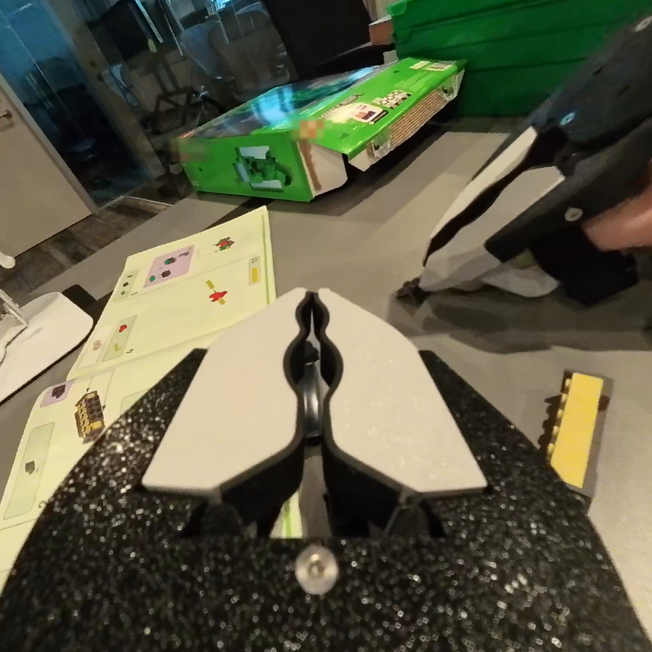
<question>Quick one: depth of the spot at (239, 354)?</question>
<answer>Around 93 millimetres.</answer>
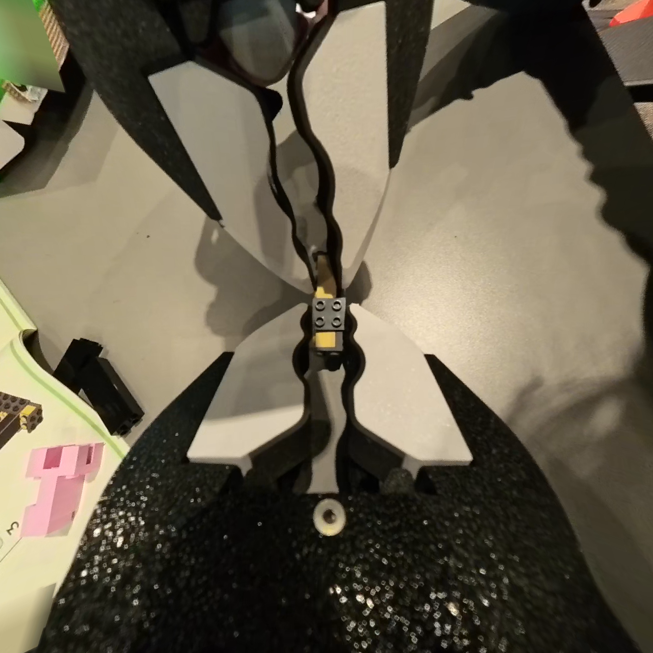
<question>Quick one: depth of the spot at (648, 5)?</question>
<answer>Around 945 millimetres.</answer>
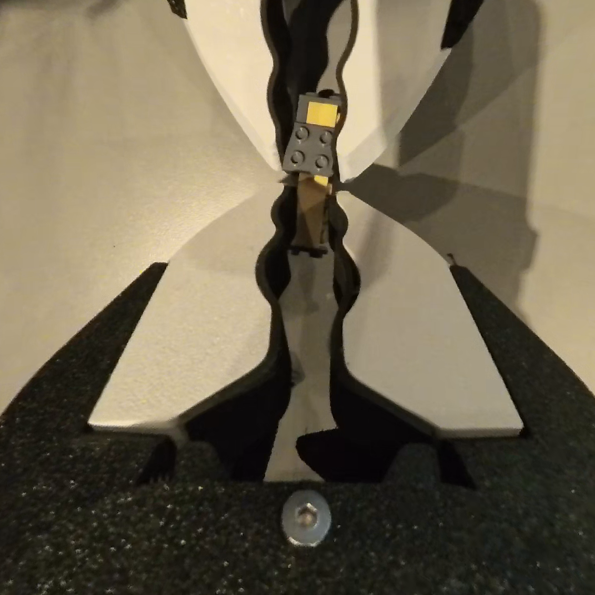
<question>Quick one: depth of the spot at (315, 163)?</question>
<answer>Around 131 millimetres.</answer>
